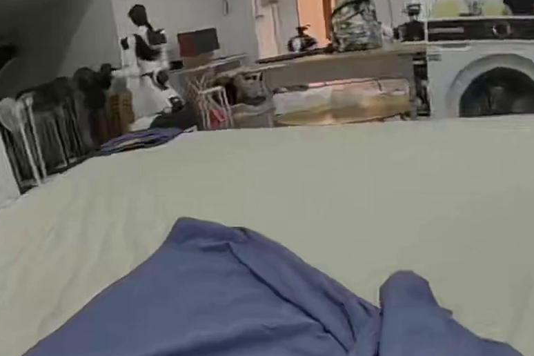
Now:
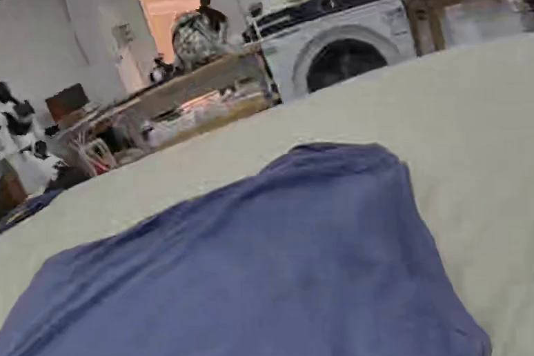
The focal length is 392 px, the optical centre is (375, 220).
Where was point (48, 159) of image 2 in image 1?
[166, 91]
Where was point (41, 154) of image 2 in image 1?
[161, 84]
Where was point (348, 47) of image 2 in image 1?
[505, 77]
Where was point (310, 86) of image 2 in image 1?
[461, 108]
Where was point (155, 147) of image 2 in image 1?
[280, 118]
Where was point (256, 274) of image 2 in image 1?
[462, 337]
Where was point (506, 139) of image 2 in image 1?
out of view
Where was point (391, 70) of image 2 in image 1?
out of view
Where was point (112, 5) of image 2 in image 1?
out of view
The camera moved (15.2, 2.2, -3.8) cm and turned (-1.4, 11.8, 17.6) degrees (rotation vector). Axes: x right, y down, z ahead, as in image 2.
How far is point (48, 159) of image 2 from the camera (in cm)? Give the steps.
In image 1: (166, 91)
Lens distortion: too large to triangulate
Estimated depth ≈ 308.1 cm
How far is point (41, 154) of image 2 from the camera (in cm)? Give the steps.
In image 1: (161, 84)
Lens distortion: too large to triangulate
Estimated depth ≈ 302.4 cm
